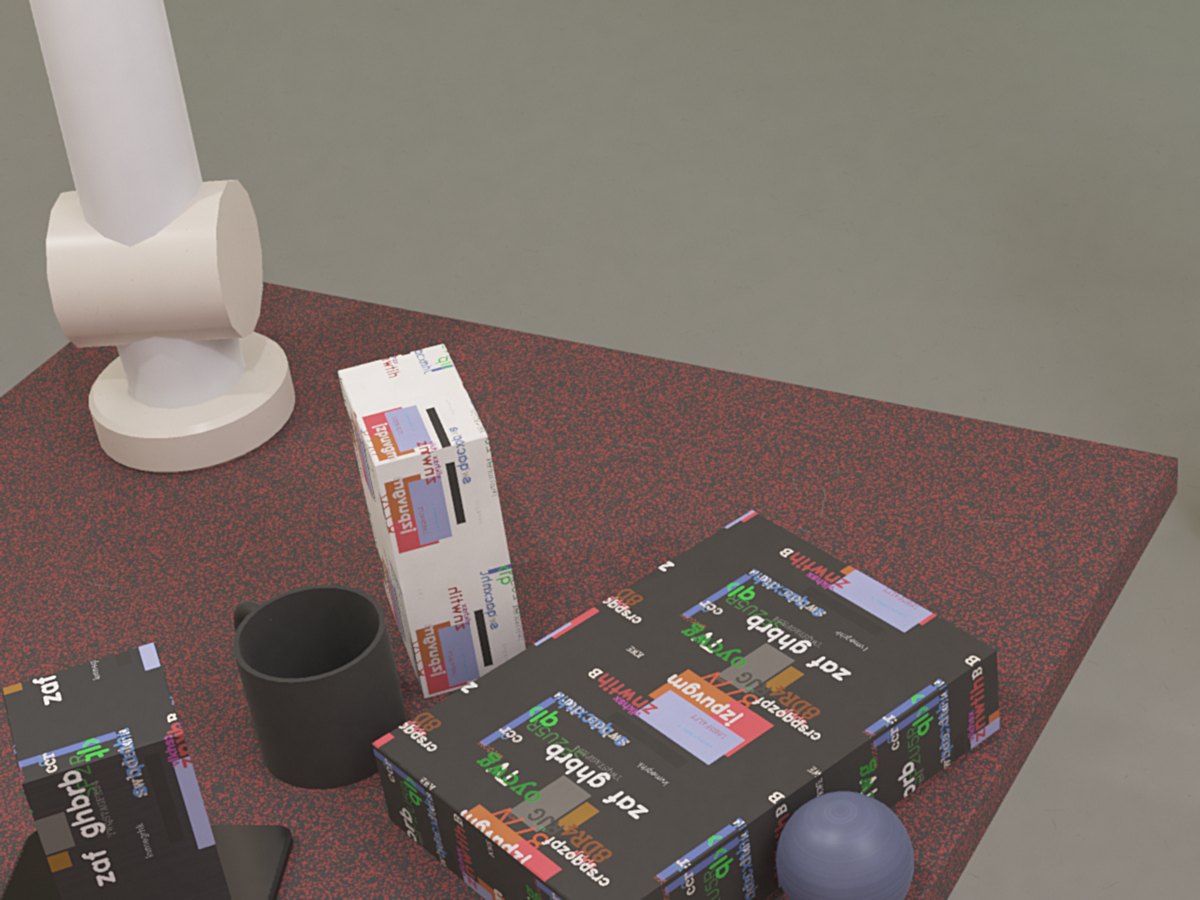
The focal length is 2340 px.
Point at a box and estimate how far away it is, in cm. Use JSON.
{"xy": [688, 727], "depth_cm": 120.0}
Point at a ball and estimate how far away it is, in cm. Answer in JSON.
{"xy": [844, 851], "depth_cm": 110.8}
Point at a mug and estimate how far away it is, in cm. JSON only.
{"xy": [326, 708], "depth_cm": 124.7}
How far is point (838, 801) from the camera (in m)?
1.127
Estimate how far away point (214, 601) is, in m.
1.433
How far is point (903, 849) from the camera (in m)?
1.121
